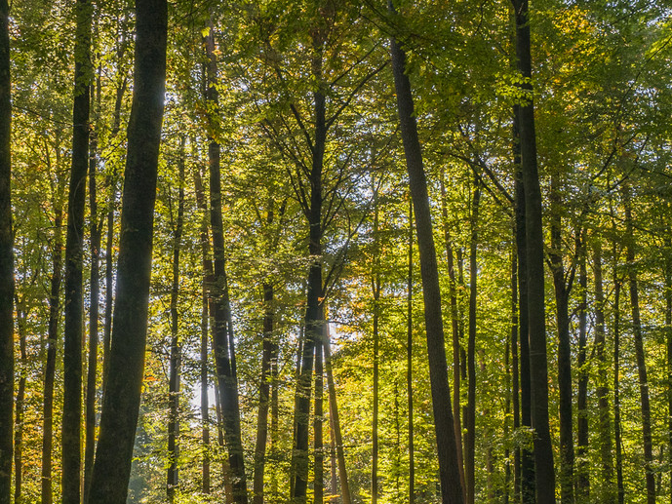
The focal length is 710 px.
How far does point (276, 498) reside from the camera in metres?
14.2

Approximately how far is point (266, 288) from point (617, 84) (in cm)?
774

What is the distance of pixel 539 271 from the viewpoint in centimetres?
1106

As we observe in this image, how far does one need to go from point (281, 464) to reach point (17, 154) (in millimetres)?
8502

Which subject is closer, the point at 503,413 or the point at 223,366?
the point at 223,366

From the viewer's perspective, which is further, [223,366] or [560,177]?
[560,177]

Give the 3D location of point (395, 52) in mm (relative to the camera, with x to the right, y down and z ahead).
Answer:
(937, -3293, 11938)

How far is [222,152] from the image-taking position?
15.6 m

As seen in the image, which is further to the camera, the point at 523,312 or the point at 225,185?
the point at 225,185

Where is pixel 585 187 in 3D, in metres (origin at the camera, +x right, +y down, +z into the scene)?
(5.41, -1.41, 16.33)

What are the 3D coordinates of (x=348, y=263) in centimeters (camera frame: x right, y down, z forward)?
(23, 27, 1623)

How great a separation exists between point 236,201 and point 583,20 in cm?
820

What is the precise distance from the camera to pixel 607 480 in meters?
19.3

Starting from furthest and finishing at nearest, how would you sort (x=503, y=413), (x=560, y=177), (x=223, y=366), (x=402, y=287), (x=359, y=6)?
(x=503, y=413)
(x=402, y=287)
(x=560, y=177)
(x=223, y=366)
(x=359, y=6)

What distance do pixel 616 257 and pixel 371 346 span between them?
605 centimetres

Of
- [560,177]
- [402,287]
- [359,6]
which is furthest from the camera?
[402,287]

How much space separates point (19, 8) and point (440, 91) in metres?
5.55

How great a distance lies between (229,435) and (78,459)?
11.8 ft

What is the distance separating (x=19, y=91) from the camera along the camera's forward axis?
12.3 meters

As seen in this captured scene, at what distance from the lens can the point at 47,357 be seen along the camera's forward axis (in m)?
13.7

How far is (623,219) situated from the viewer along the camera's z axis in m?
16.1

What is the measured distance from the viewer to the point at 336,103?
1476cm

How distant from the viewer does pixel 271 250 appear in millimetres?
15208
